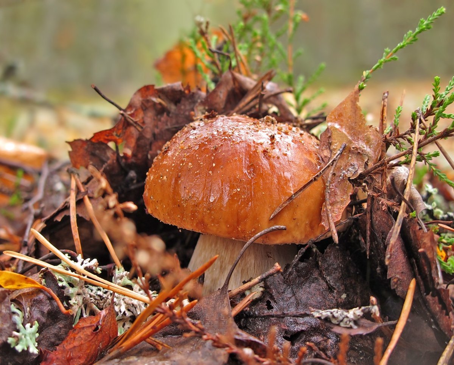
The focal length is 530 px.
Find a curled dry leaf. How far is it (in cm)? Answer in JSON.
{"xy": [352, 153], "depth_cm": 18.3}
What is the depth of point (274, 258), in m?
0.199
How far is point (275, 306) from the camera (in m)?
0.175
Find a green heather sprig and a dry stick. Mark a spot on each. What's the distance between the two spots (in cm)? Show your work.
Green heather sprig: at (402, 44), depth ~ 17.9 cm
Dry stick: at (406, 194), depth ~ 16.9 cm
Gap across the image ~ 5.1 cm
Depth gap = 17.9 - 16.9 = 1.0 cm
Straight-line distance = sqrt(gap across the image**2 + depth gap**2) = sqrt(5.1**2 + 1.0**2) = 5.2 cm
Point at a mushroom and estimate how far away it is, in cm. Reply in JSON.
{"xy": [237, 191], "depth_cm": 17.4}
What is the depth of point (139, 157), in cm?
23.0
